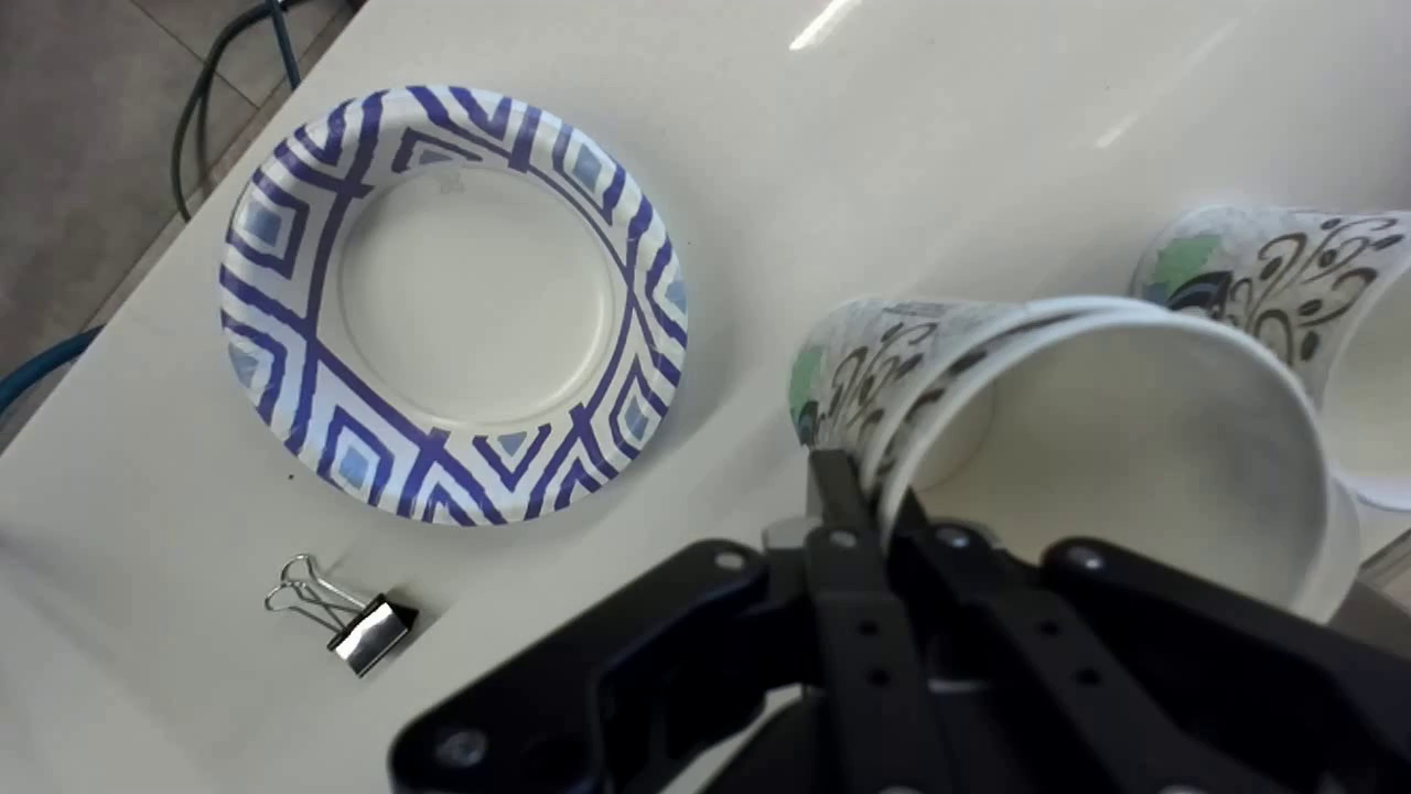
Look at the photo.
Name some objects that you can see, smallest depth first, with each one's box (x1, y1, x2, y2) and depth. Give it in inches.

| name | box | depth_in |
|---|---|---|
| patterned paper plate | [219, 86, 687, 525] | 11.7 |
| silver binder clip | [263, 554, 418, 677] | 13.3 |

